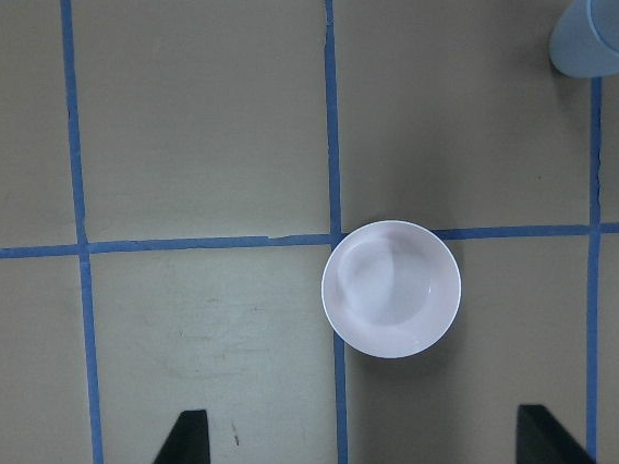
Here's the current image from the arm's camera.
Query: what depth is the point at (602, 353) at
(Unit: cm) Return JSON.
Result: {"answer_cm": 47.2}
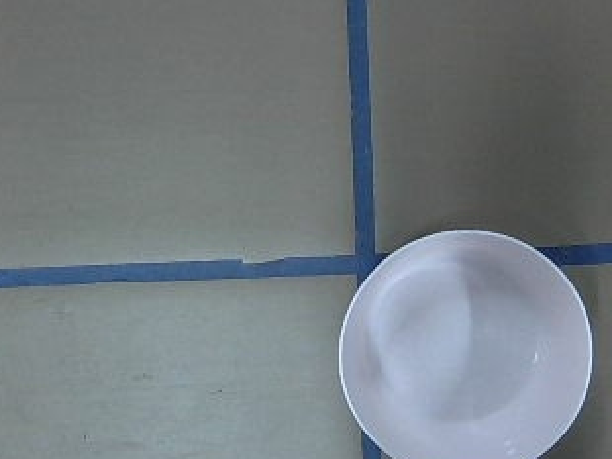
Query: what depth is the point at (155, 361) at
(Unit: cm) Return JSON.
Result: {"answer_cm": 47.8}
